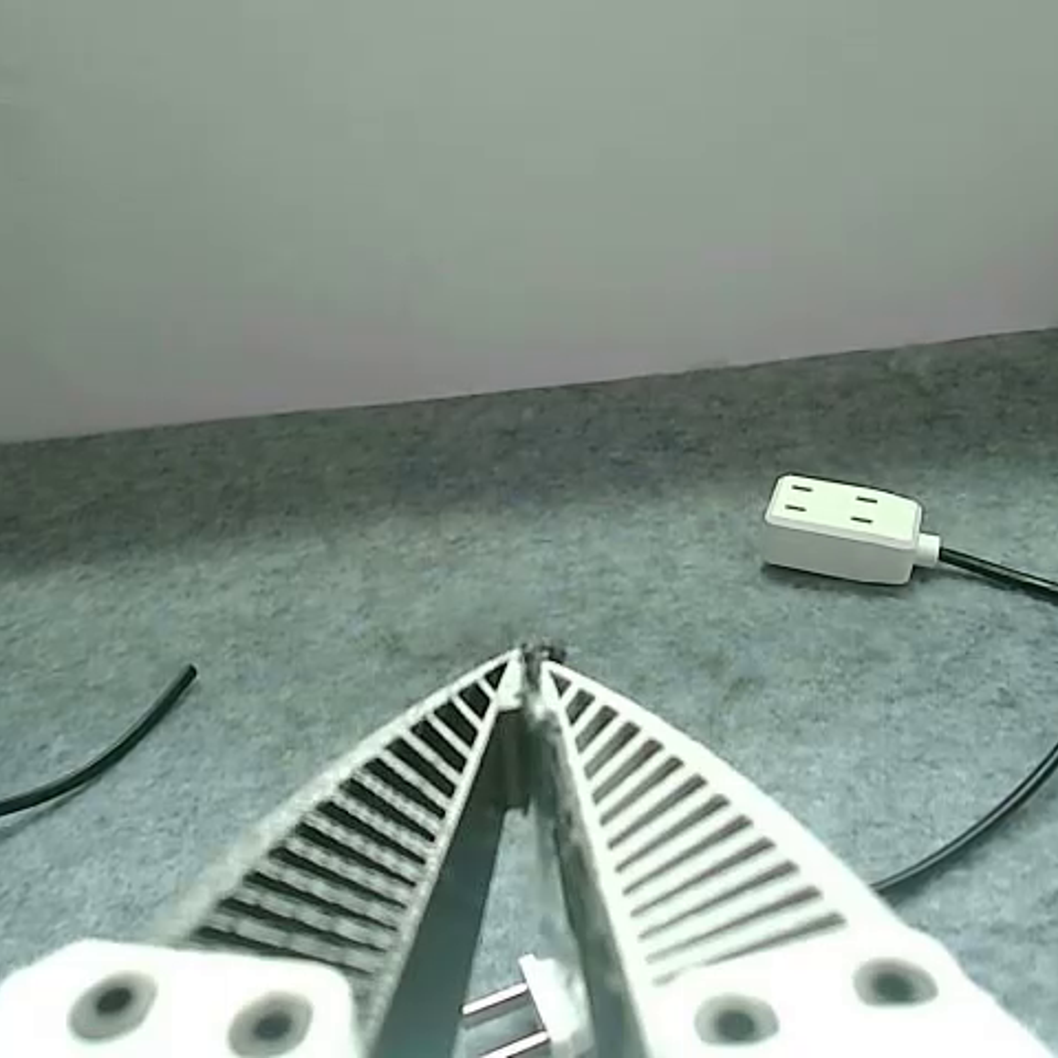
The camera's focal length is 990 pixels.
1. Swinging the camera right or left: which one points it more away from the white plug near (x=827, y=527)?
left
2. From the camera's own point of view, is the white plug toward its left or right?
right
